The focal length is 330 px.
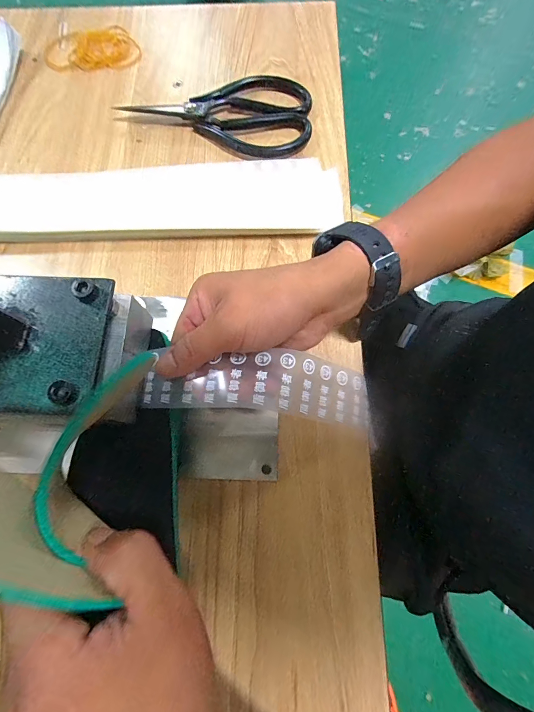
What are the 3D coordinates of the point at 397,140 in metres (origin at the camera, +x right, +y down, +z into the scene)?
(0.524, -0.862, 1.322)

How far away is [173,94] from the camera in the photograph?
0.354 metres

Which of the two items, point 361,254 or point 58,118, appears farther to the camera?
point 58,118

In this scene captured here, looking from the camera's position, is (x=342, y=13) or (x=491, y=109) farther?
(x=342, y=13)

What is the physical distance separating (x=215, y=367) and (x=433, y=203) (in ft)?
0.604

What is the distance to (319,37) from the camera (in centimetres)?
37.1

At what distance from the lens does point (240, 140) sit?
0.322m

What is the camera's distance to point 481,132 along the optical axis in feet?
4.517

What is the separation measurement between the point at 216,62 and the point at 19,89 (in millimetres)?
213

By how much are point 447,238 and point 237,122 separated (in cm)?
23.7

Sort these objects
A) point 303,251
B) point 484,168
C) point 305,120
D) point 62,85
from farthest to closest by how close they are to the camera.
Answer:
point 62,85
point 305,120
point 303,251
point 484,168

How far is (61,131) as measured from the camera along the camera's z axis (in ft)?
1.104

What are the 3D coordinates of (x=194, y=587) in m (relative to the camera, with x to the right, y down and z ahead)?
(-0.048, 0.153, 0.219)

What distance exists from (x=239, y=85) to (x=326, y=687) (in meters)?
0.504

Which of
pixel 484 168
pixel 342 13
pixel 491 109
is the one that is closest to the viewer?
pixel 484 168

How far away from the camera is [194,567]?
0.728ft

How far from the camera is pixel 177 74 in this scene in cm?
36.2

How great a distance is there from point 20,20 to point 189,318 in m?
0.471

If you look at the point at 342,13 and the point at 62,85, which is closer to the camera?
the point at 62,85

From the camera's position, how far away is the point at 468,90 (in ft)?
4.513

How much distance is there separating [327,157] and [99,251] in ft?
0.761

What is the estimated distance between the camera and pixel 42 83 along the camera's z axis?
1.170ft

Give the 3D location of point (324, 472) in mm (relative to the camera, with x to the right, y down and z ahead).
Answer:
(41, 83, 237)
